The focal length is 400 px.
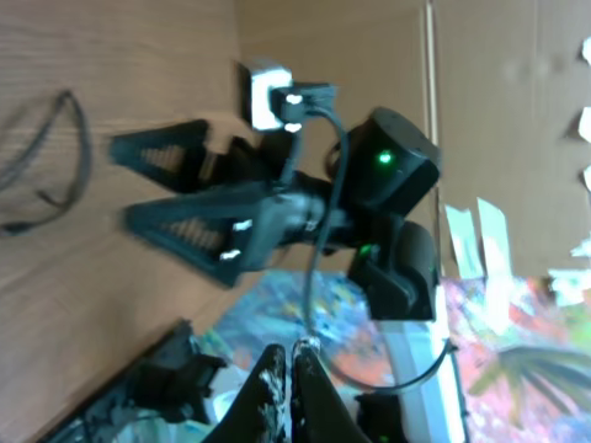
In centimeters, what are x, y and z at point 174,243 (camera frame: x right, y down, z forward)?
(-6.9, 1.2, 22.7)

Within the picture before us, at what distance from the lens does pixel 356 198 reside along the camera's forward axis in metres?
0.317

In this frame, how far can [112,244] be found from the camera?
0.602 m

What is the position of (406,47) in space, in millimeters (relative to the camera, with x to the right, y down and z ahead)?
(238, -372, 853)

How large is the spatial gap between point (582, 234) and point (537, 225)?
0.281ft

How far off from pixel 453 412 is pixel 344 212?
0.796 feet

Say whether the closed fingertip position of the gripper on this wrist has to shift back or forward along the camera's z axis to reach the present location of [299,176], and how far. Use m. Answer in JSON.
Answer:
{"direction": "forward", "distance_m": 0.219}

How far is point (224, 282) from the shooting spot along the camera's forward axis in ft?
0.812

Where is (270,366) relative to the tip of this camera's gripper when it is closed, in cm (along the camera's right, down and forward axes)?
(-0.3, -0.5, -1.6)

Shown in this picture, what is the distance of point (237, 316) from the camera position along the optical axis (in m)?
1.257

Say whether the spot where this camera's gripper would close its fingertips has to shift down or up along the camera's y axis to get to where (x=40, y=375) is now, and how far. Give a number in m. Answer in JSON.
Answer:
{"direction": "down", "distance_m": 0.158}

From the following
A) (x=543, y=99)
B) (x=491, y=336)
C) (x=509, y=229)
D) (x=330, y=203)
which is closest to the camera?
(x=330, y=203)

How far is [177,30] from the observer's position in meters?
0.755

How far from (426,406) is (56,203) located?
0.503m

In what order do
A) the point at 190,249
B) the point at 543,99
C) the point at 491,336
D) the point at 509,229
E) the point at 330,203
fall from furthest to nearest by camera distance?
1. the point at 491,336
2. the point at 509,229
3. the point at 543,99
4. the point at 330,203
5. the point at 190,249

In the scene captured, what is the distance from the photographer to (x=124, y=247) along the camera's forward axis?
623 mm

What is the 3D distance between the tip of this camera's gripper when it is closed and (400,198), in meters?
0.242

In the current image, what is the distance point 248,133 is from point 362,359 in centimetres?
69.9

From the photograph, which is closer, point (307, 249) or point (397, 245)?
point (397, 245)

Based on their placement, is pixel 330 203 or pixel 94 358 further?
pixel 94 358

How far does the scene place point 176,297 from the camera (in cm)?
73.6

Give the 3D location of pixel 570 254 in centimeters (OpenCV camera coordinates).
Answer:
(58.5, 7.0, 84.7)

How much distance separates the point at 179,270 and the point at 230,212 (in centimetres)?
55.6

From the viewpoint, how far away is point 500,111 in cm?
82.5

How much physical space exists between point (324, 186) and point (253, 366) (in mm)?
1088

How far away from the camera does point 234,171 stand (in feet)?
0.985
